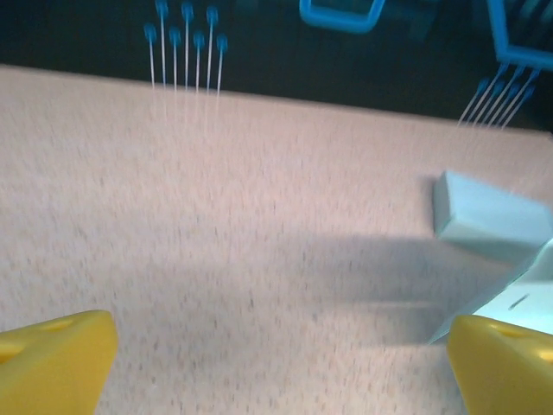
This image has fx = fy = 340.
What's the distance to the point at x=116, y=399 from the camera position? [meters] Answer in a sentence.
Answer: The distance from the camera to the point at x=116, y=399 is 0.254 meters.
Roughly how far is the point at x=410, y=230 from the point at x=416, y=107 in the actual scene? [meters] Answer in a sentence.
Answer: The distance separating the point at x=410, y=230 and the point at x=416, y=107 is roughly 0.332 meters.
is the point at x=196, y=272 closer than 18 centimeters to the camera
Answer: no
